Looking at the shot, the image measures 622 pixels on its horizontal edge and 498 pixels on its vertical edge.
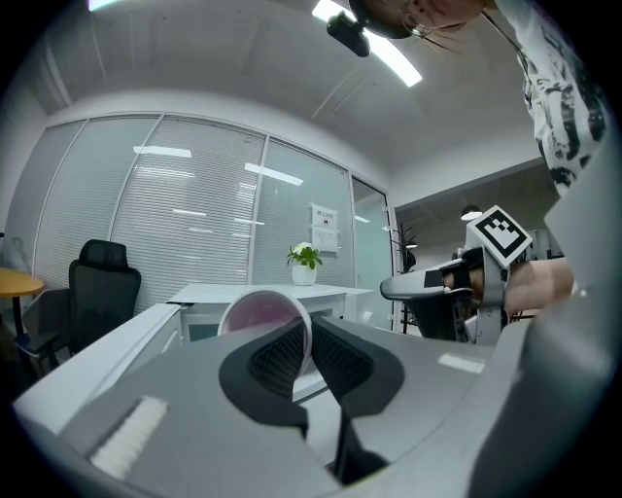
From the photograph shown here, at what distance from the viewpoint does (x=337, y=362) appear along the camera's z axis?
0.08m

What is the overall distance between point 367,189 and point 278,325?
7.779 ft

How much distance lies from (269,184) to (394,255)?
2044 millimetres

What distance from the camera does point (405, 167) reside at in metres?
2.11

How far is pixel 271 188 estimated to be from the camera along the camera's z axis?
1.20 m

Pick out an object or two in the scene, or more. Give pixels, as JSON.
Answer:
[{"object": "cup", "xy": [254, 313]}]

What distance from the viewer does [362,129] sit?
1.98 m

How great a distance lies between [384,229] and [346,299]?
217.1 centimetres

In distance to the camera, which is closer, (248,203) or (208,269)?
(208,269)

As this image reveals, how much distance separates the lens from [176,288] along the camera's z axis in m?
0.74

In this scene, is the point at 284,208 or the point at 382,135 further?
the point at 382,135

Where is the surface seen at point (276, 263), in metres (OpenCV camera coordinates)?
(-0.247, 0.133, 1.137)

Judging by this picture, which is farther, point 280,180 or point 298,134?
point 298,134

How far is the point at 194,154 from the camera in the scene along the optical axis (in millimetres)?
880

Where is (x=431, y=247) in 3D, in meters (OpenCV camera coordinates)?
(2.341, 0.024, 2.307)

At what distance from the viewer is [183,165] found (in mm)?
830

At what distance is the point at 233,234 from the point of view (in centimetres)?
99.1

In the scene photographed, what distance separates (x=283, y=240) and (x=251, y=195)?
45.4cm
